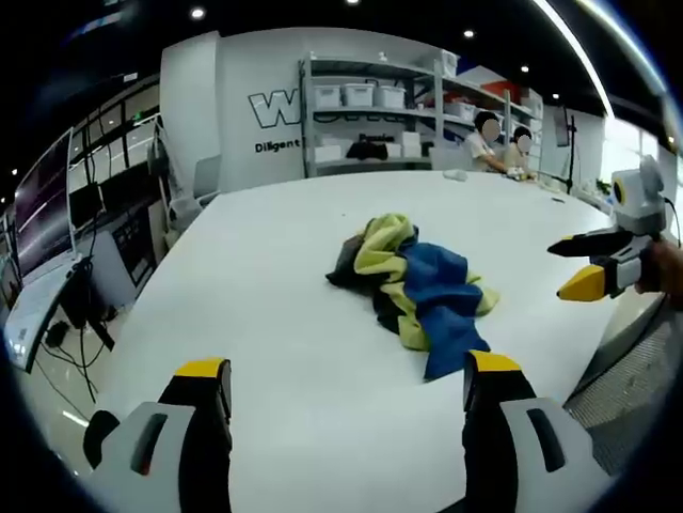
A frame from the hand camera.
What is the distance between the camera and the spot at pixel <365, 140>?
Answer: About 2.64 m
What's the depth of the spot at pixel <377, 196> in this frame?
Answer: About 0.73 m
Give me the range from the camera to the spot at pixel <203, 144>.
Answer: About 1.78 m
